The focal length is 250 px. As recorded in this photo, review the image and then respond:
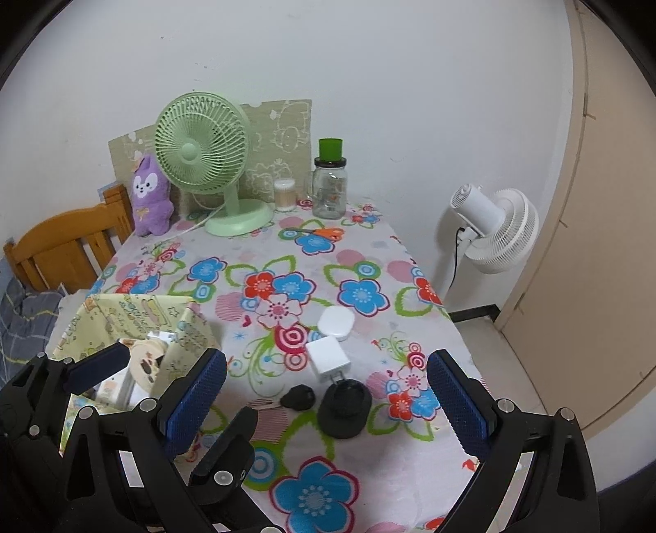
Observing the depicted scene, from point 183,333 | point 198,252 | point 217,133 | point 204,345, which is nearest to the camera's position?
point 183,333

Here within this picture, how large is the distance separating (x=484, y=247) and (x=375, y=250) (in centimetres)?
39.3

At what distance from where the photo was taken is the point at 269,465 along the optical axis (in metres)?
0.20

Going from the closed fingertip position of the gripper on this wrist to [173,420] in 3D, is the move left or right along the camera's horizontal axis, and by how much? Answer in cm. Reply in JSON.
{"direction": "left", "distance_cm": 5.0}

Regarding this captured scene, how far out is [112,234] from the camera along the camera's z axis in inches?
23.92

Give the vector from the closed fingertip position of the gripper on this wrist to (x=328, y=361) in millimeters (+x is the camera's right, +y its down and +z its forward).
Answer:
(2, 54, 144)

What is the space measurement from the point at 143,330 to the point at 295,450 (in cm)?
24.6

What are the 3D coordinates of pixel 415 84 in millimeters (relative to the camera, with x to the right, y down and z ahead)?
(243, -531, 495)

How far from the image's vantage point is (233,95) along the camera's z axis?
468 mm

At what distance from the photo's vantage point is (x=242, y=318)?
0.35 meters

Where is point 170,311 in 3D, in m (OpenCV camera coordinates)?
(-0.179, 0.036, 0.250)

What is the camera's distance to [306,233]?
53.2cm

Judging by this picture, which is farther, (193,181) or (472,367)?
(193,181)

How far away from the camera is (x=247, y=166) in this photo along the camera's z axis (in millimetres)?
602

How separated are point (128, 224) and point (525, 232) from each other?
44.17 inches

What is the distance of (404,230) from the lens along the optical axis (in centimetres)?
80.2

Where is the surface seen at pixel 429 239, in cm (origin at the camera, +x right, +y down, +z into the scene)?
(37.3, -14.8, 84.1)

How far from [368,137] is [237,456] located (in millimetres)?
707

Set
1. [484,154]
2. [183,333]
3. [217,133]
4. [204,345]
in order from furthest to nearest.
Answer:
[484,154], [217,133], [204,345], [183,333]

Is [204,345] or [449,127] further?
[449,127]

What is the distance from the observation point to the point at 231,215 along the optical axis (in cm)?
55.9

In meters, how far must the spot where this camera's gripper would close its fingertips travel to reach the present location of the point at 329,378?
0.16

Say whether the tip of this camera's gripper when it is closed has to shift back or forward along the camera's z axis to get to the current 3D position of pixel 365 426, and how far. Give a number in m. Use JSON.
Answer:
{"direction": "forward", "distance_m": 0.106}

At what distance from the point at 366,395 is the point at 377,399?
0.058ft

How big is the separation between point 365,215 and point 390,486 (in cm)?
56.1

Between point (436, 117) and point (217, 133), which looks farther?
point (436, 117)

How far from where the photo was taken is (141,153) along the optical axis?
0.49 meters
